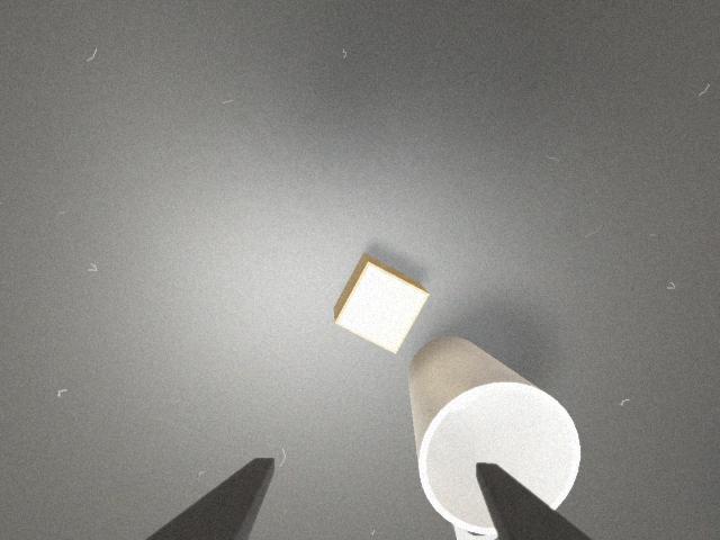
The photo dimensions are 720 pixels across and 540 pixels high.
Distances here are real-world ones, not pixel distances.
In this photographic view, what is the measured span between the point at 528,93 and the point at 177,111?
198 mm

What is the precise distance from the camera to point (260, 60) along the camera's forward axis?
31.5cm

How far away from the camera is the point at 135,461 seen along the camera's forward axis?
13.77 inches

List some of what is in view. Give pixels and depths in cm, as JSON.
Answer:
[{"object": "cube", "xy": [379, 303], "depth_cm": 30.4}, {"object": "cup", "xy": [485, 431], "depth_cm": 32.3}]

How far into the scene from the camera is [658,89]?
332mm

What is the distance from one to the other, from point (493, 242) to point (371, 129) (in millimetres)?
97

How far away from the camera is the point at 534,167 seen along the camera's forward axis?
33.5cm

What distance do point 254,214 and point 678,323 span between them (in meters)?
0.27

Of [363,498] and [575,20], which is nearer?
[575,20]

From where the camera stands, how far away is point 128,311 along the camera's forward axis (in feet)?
1.09

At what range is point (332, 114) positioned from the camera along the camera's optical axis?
1.057 ft

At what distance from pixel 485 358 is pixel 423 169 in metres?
0.11

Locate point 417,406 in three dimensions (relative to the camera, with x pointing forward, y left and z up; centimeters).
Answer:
(28.2, -2.9, -6.7)

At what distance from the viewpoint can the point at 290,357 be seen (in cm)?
34.5

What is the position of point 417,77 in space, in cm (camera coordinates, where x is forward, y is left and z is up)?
(32.2, -3.3, 10.8)

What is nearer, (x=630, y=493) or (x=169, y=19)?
(x=169, y=19)

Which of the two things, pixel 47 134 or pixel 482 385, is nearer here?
pixel 482 385

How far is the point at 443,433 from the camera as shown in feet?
1.07
